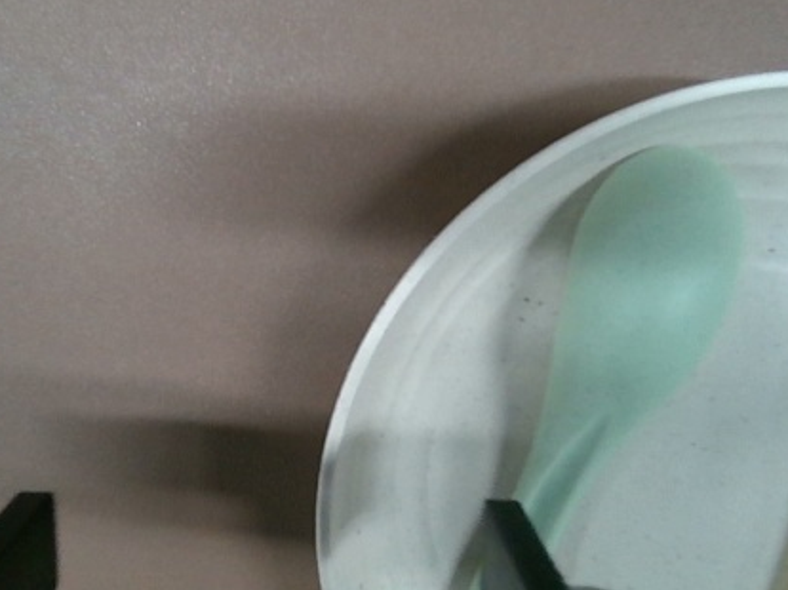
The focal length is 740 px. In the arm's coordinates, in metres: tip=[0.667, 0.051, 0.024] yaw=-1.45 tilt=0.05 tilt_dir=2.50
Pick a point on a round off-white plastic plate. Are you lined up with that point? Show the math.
Round off-white plastic plate: at (693, 526)
Going straight down, the gripper lands at: (280, 491)
Gap right in the picture: about 0.105 m
Gap up in the picture: about -0.010 m
Picture right, in the arm's axes = (cos(yaw), sin(yaw)) = (cos(-1.45), sin(-1.45)) = (0.121, -0.993)
Picture up, in the arm's axes = (-sin(yaw), cos(yaw)) = (0.993, 0.121)
Move = gap right * picture right + gap up * picture up = 0.105 * (0.121, -0.993) + (-0.010) * (0.993, 0.121) = (0.003, -0.105) m
Goal = tip + move = (0.667, 0.051) + (0.003, -0.105) = (0.670, -0.054) m
Length of the move = sqrt(0.003^2 + (-0.105)^2) = 0.105 m
Lined up (within 0.02 m)? 0.105 >= 0.02, so no
